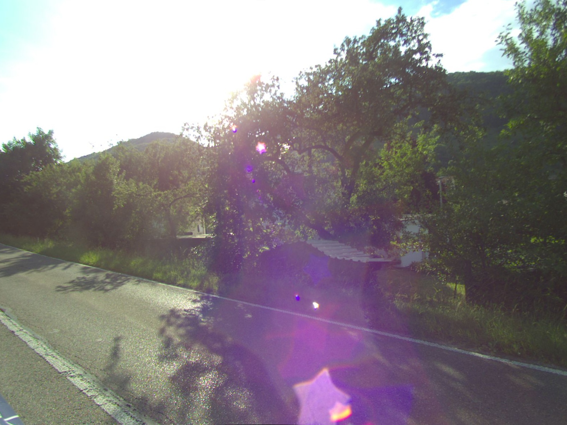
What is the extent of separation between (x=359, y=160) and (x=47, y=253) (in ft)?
41.7

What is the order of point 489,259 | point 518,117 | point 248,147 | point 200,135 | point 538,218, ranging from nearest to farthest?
point 538,218 < point 518,117 < point 489,259 < point 248,147 < point 200,135

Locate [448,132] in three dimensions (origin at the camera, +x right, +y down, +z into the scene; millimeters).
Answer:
(3954, -1859, 8754)

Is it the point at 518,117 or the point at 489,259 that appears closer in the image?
the point at 518,117

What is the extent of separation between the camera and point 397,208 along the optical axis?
10.7 m

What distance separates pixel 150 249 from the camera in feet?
50.2

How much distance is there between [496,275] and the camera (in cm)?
623

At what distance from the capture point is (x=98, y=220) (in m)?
16.3

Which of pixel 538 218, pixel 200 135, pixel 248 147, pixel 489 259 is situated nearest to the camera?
pixel 538 218

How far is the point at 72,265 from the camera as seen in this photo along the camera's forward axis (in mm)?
10565

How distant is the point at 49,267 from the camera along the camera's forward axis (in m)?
10.1

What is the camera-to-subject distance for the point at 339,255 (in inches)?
344

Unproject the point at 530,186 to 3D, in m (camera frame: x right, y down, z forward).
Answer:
(3.62, -0.38, 5.41)

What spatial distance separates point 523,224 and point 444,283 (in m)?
8.79

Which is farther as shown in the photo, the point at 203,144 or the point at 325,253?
the point at 203,144

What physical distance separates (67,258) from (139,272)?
5.07m

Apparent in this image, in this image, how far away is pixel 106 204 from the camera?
664 inches

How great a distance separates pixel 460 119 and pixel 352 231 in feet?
13.7

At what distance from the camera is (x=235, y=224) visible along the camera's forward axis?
9909mm

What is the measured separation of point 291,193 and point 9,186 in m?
27.4

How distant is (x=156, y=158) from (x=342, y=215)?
1473cm

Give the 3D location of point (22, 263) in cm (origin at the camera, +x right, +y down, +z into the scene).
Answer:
(-860, 163, 1118)

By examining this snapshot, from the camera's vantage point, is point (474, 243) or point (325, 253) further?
point (325, 253)
